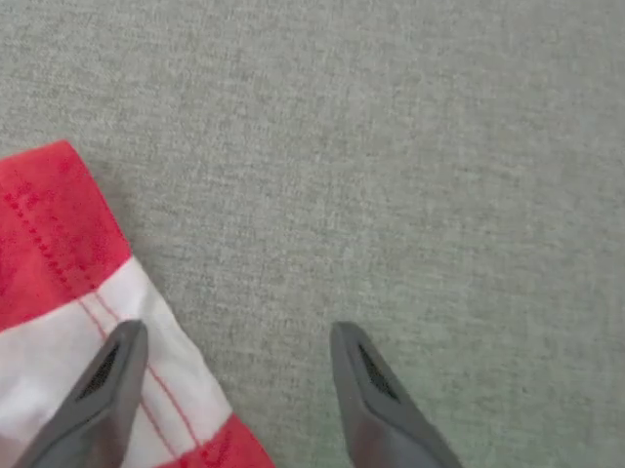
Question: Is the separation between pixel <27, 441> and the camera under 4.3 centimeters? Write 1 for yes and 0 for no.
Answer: 0

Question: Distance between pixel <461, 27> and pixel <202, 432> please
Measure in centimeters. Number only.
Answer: 13.9

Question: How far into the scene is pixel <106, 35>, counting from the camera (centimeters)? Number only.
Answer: 13.3

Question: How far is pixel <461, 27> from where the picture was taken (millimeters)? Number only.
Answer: 159

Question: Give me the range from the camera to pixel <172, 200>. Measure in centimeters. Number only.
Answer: 11.6

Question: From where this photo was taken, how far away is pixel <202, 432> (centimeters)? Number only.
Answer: 9.4

